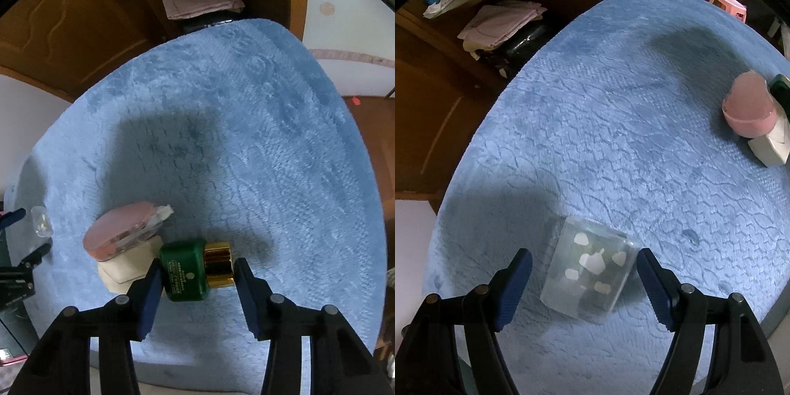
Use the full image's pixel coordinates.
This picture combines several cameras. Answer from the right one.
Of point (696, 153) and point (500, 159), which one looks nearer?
point (696, 153)

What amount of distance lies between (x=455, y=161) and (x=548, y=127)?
3.776 ft

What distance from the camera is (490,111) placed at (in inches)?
5.62

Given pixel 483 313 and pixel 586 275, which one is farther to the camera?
pixel 586 275

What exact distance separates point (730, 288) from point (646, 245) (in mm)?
86

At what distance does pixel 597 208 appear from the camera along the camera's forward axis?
125 millimetres

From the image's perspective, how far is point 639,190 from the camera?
121 mm

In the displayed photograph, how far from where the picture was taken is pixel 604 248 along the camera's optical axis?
0.404ft

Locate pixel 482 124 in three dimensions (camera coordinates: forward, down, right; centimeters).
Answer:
(14.3, -6.9, -10.1)

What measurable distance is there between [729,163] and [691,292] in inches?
3.88

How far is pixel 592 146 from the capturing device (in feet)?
0.416

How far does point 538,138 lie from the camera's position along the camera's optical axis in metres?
0.133

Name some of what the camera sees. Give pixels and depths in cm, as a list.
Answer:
- small box (590, 270): 12.4 cm

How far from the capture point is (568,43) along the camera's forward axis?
13.3 cm

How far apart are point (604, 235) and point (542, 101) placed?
11.5 cm

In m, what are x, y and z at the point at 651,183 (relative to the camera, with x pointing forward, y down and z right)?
(0.120, -0.010, 0.039)

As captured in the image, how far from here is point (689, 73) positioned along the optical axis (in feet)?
0.379

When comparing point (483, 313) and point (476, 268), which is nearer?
point (483, 313)
